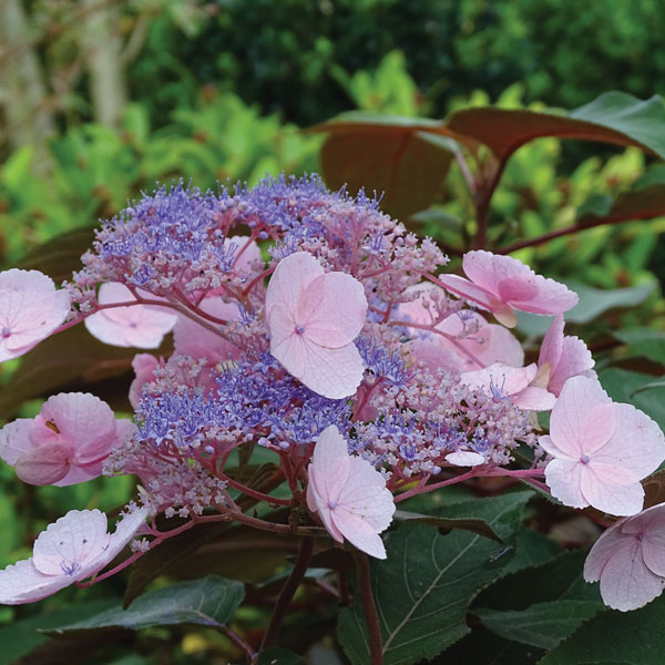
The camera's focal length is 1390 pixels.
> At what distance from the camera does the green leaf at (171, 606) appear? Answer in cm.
About 44.8cm.
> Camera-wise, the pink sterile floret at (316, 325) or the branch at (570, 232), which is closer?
The pink sterile floret.
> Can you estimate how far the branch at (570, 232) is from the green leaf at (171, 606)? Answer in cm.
About 24.3cm.
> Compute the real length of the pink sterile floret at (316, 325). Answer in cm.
About 3.7cm.
